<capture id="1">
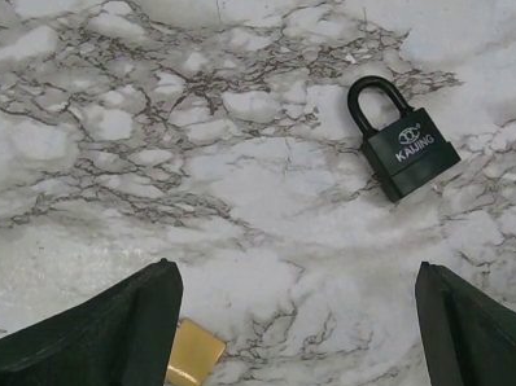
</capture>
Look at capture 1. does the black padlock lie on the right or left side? right
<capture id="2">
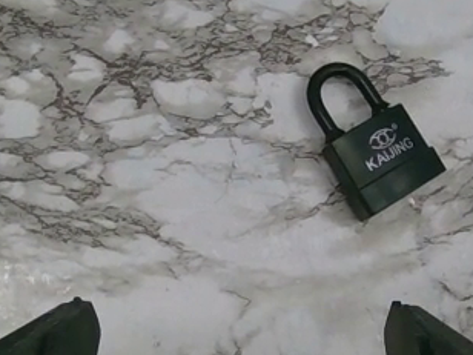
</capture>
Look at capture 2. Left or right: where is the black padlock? right
